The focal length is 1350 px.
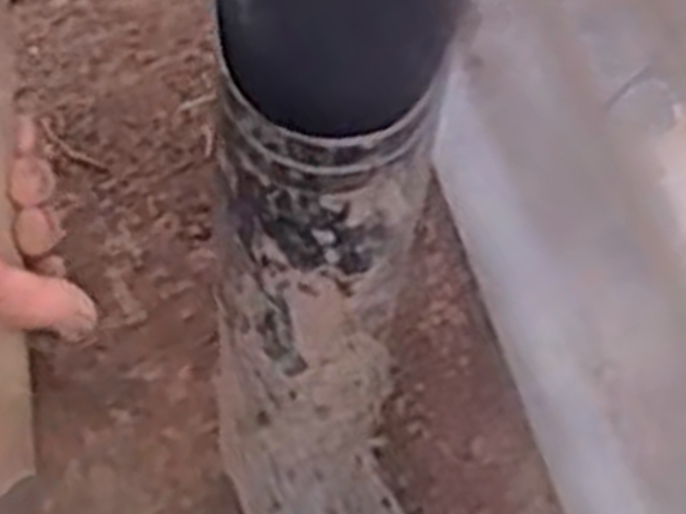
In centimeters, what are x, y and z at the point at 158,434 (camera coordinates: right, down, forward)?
(-11.5, 11.1, 84.2)

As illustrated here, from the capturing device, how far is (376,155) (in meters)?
0.501

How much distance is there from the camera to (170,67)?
1.008m

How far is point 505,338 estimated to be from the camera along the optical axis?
77.7 cm

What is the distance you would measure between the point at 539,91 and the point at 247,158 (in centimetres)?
34.3

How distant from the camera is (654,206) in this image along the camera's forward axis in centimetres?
66.8

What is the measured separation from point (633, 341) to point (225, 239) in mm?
236

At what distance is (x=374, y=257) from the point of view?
1.827 ft

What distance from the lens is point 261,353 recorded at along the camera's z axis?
0.609 metres

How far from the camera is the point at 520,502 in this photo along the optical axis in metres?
0.735

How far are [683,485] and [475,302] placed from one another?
205 mm

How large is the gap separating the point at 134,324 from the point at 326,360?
0.336 metres

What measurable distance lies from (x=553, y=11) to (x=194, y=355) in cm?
31.2

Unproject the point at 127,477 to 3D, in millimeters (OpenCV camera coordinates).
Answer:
(-132, 136, 832)

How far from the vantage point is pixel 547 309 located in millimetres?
730

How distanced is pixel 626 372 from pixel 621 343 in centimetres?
1.8

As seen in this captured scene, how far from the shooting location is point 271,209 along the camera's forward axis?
0.529 meters

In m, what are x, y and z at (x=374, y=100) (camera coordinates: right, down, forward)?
(0.011, -0.056, 0.483)
